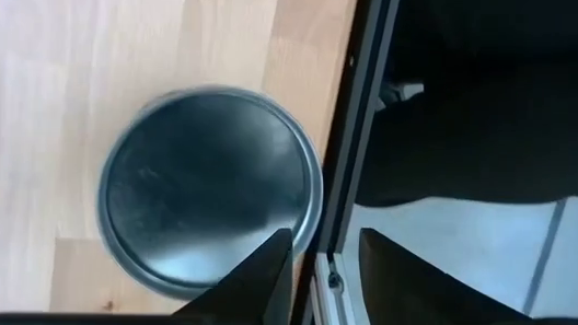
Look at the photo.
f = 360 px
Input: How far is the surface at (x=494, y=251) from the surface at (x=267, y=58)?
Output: 56.9 inches.
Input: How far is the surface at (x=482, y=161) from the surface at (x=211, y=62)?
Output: 16.3 inches.
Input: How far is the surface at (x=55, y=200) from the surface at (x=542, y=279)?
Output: 72.4 inches.
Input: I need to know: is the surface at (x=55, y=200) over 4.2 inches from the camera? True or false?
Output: True.
